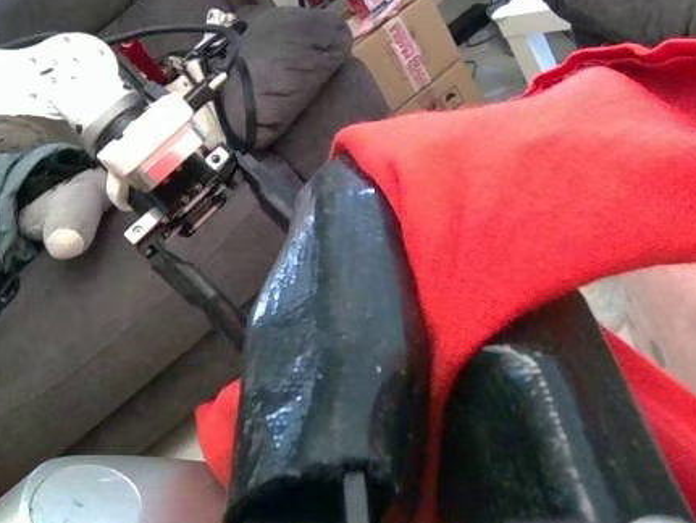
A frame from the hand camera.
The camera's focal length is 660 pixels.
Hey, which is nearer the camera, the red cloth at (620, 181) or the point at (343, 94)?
red cloth at (620, 181)
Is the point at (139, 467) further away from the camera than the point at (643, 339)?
no
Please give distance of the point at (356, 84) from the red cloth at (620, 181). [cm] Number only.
112.0
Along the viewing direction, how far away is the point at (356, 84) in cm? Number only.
113.7
